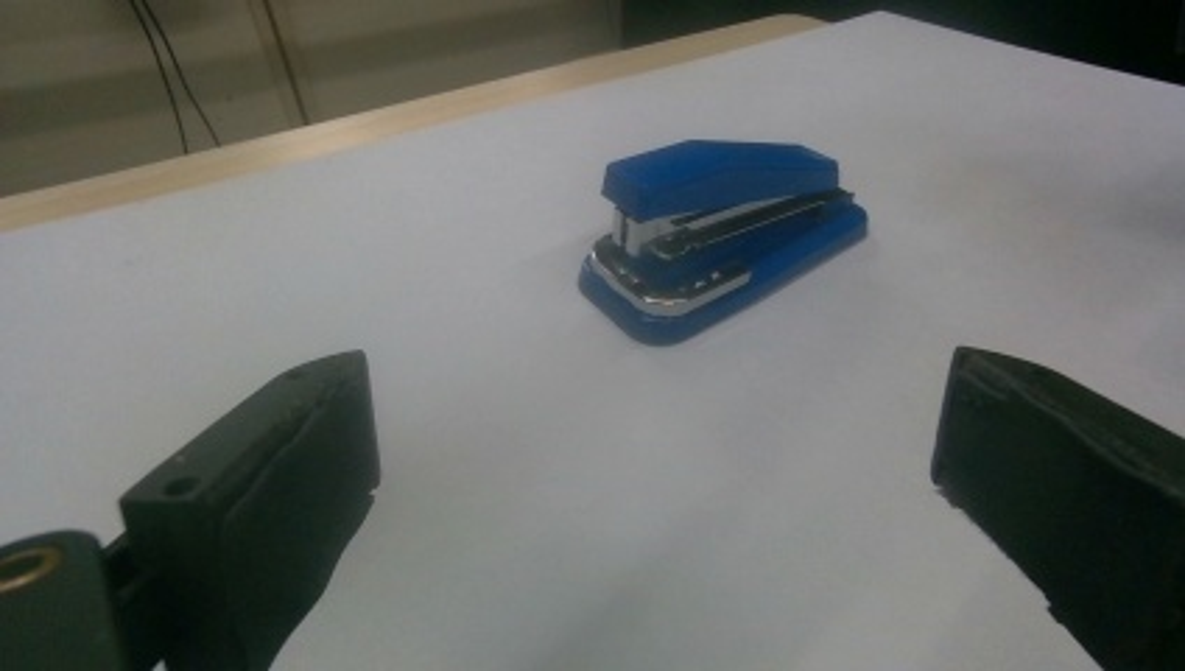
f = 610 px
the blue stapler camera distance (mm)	245
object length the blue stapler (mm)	116
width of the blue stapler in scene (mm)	67
